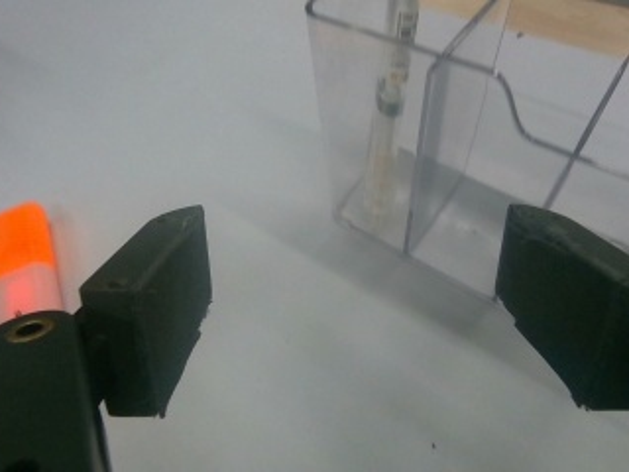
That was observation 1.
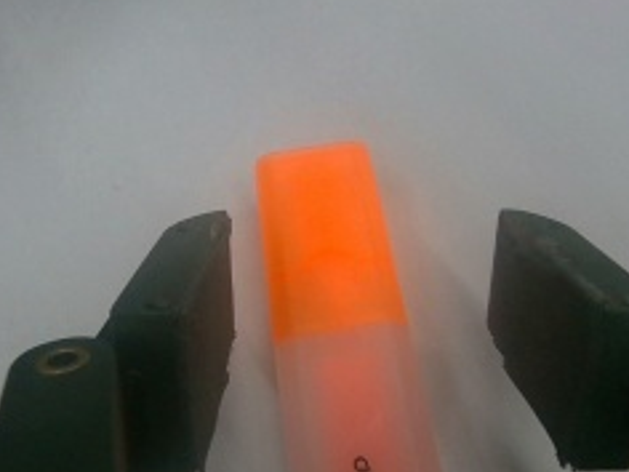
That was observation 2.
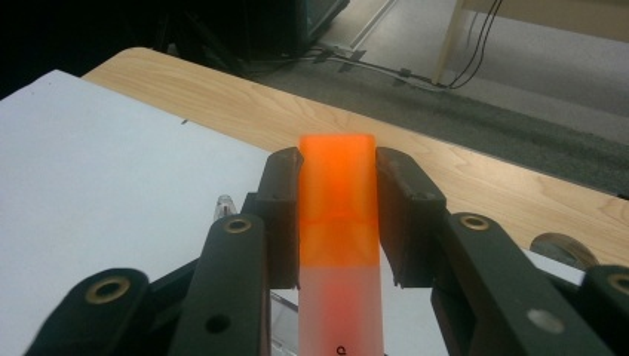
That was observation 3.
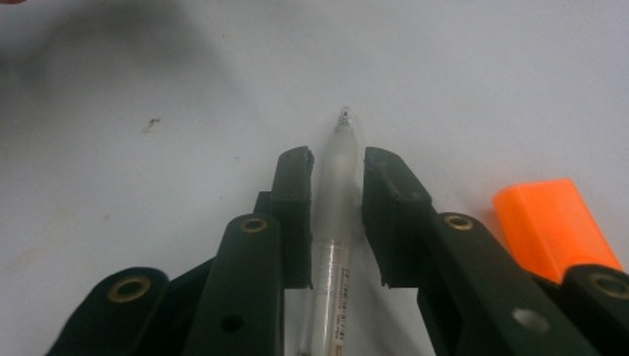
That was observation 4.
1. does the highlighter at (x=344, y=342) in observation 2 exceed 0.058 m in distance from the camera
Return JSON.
{"value": true}
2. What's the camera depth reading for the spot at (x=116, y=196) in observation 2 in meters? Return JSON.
{"value_m": 0.134}
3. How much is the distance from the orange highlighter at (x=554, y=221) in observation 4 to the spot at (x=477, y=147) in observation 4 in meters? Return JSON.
{"value_m": 0.039}
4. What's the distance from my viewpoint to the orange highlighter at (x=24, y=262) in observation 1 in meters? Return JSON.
{"value_m": 0.191}
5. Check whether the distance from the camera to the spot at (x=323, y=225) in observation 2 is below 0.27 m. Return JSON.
{"value": true}
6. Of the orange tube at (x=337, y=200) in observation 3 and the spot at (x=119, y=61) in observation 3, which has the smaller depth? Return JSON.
{"value": "orange tube at (x=337, y=200) in observation 3"}
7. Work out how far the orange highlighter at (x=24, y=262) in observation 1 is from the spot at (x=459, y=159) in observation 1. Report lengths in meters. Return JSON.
{"value_m": 0.187}
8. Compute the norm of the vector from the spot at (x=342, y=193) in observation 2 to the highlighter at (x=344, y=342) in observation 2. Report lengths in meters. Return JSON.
{"value_m": 0.030}
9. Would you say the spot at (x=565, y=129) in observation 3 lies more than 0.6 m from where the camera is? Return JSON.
{"value": true}
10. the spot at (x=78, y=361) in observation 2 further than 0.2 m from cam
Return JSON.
{"value": false}
